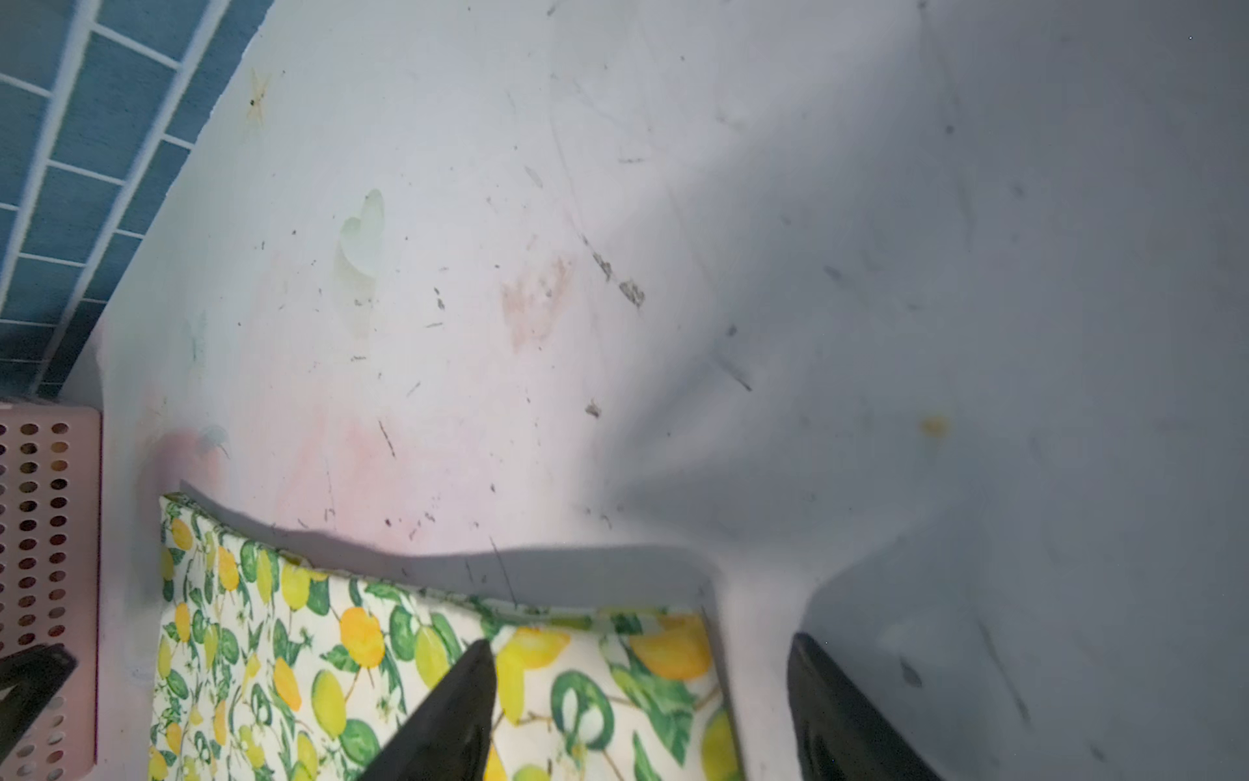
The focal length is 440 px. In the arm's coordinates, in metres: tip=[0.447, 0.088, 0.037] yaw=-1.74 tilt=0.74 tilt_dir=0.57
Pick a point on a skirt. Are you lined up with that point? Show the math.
Skirt: at (324, 649)
Where the gripper would land if lowered straight down: (654, 639)
Offset right in the image: about -0.155 m
Offset up in the image: about -0.037 m
Image right, in the arm's axes = (cos(yaw), sin(yaw)) = (cos(-1.74), sin(-1.74)) = (-0.168, -0.986)
Image up, in the arm's axes = (-sin(yaw), cos(yaw)) = (0.986, -0.168)
Move = offset right * image right + offset up * image up = -0.155 * (-0.168, -0.986) + (-0.037) * (0.986, -0.168) = (-0.010, 0.159) m
Goal = tip + move = (0.447, 0.088) + (-0.010, 0.159) = (0.437, 0.247) m
Distance to move = sqrt((-0.010)^2 + 0.159^2) = 0.159 m
Lined up (within 0.02 m)? 0.159 >= 0.02, so no
